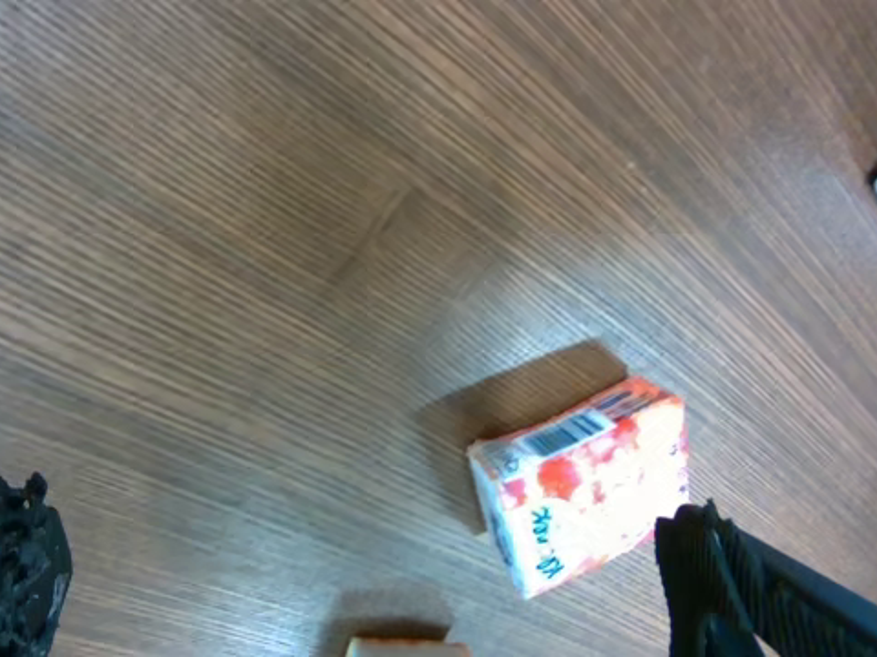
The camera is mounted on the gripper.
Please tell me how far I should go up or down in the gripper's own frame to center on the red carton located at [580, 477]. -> Down 2.2 inches.
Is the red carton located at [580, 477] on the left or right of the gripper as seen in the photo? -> Right.
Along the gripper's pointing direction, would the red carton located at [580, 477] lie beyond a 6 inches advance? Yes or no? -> No.
